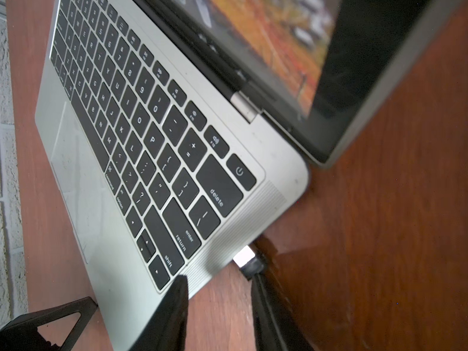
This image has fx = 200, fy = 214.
[request] Say how the jaws should travel, in their own frame, to arrive at the wireless mouse receiver seen at [247, 258]. Use centimetres. Positive means right and up and forward.
[reply] 1.1, 1.1, 0.7
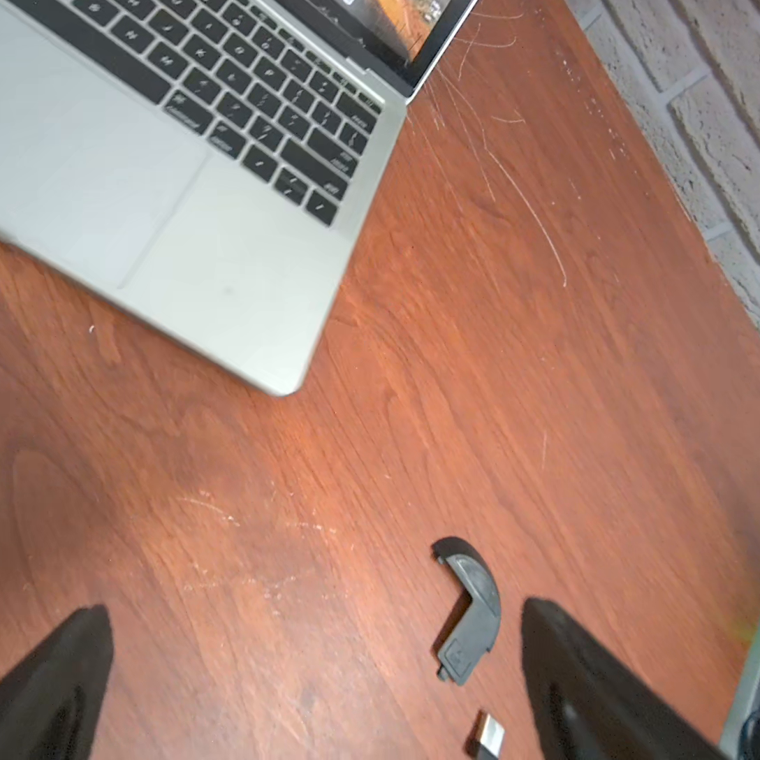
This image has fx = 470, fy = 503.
[request] Say how the jaws should travel, in their own frame, to arrive at the wireless mouse receiver seen at [491, 733]. Use centimetres. Positive means right and up and forward.
[reply] 8.1, -16.4, 5.9
